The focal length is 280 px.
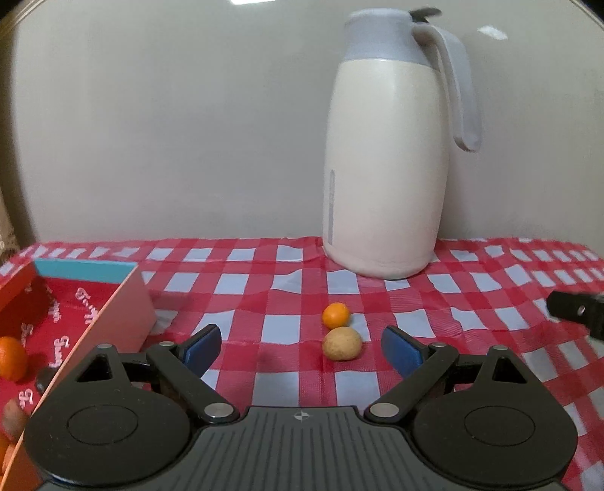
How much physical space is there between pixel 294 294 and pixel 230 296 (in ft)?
0.20

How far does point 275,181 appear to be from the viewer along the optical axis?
0.38 metres

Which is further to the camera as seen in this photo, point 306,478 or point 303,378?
point 303,378

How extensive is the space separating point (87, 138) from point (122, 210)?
146 millimetres

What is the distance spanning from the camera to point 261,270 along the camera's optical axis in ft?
0.97

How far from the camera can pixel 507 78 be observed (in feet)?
0.91

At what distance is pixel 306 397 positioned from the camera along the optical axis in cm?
16.8

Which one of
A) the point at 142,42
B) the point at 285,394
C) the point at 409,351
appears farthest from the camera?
the point at 142,42

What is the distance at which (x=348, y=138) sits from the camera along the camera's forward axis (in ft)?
0.76

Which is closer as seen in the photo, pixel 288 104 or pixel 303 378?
pixel 303 378

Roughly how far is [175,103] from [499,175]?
499 mm

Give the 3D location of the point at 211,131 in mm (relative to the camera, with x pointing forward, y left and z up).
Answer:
(345, 124, 177)

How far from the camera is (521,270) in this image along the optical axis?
27.3cm

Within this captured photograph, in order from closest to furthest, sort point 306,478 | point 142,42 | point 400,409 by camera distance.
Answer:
point 306,478
point 400,409
point 142,42

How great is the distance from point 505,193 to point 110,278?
0.54m

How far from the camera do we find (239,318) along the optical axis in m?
0.23

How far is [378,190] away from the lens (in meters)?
0.24

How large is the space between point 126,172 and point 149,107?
110mm

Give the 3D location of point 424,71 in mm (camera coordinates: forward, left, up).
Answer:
(182, -102, 159)

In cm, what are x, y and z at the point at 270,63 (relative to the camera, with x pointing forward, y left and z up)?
(29.9, 4.1, 25.4)

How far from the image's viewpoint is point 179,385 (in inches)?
2.73

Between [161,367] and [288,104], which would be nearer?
[161,367]

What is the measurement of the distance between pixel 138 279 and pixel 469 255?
0.37 meters
